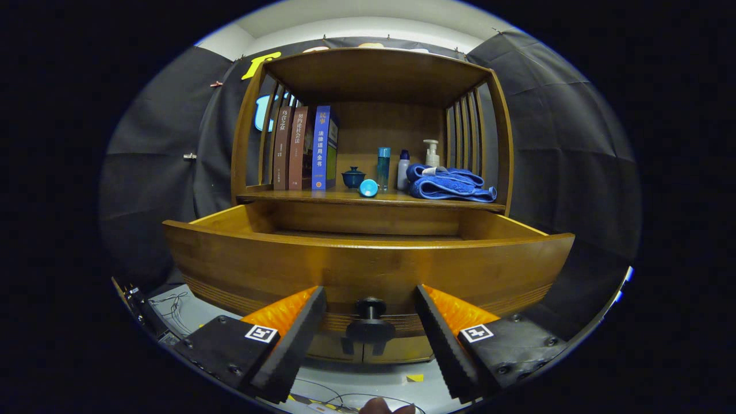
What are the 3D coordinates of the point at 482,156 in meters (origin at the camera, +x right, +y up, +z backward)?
(0.266, 0.162, -0.381)

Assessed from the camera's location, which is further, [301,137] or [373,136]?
[373,136]

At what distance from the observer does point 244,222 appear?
0.302 m

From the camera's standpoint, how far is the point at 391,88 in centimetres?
45.2

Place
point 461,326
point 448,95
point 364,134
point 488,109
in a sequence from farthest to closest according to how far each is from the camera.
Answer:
1. point 488,109
2. point 364,134
3. point 448,95
4. point 461,326

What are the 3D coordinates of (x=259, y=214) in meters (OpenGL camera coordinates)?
(-0.242, 0.001, -0.355)

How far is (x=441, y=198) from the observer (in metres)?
0.354

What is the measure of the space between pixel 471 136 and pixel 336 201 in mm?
411

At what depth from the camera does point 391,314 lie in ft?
0.491

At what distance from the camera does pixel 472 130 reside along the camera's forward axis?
41.4 centimetres

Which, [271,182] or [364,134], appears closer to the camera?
[271,182]

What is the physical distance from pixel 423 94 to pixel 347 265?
2.034ft

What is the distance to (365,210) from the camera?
404mm

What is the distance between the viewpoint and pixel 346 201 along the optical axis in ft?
1.064

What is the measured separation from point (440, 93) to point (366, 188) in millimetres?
448

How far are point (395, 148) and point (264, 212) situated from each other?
484mm

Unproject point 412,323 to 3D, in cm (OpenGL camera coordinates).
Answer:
(3.9, -11.9, -14.9)

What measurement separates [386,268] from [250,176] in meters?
1.124

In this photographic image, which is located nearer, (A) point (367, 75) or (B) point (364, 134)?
(A) point (367, 75)

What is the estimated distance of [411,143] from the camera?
61.5 cm

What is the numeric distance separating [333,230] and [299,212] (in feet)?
0.299

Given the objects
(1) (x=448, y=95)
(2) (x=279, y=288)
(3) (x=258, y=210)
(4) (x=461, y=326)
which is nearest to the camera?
(4) (x=461, y=326)

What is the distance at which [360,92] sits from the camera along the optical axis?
0.493m
